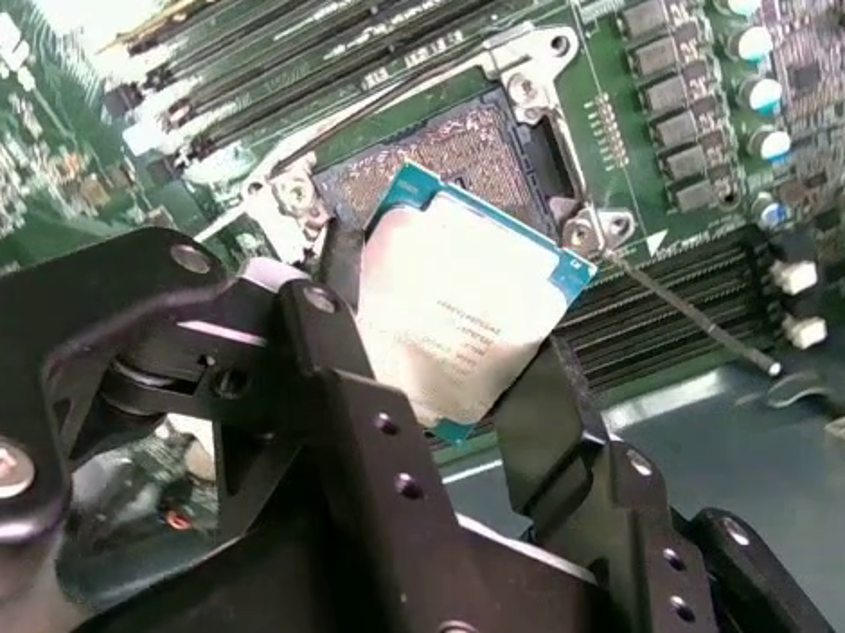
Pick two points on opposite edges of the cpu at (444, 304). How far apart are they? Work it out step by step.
Physical size: about 4.4 cm
Edge pixels: (362, 252), (528, 358)
Size in the image = sqrt((528 - 362)^2 + (358 - 252)^2) = 197 px
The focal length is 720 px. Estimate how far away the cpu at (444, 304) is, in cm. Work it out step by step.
Depth = focal length * physical size / size in the image = 720 * 4.4 / 197 = 16.1 cm
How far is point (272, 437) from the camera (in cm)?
10.4
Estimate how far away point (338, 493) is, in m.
0.080
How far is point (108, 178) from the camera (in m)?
0.213
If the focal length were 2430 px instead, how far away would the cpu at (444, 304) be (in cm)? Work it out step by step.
Depth = focal length * physical size / size in the image = 2430 * 4.4 / 197 = 54.3 cm
